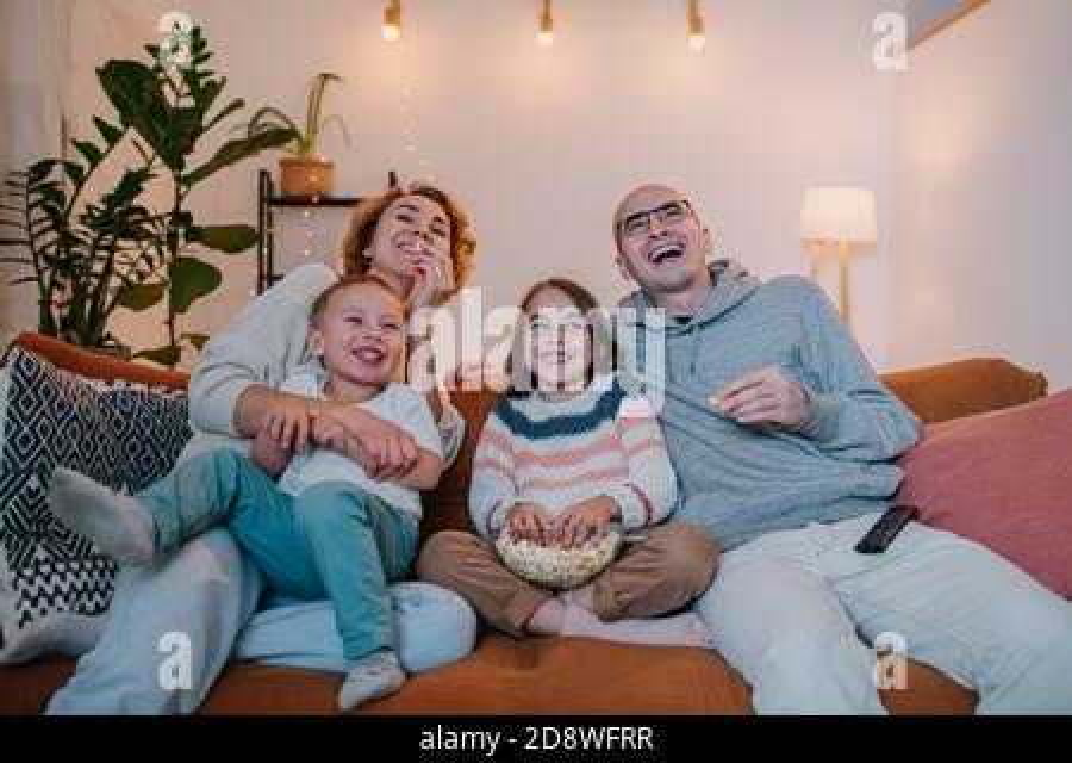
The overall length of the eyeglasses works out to 0.15 m.
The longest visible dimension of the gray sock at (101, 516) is 0.18 m.
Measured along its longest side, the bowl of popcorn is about 0.18 m.
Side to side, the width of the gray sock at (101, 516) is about 0.08 m.
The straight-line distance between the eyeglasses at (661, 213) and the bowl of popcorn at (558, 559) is 0.80 m.
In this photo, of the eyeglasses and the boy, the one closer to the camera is the boy.
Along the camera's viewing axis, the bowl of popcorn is 2.38 m out.
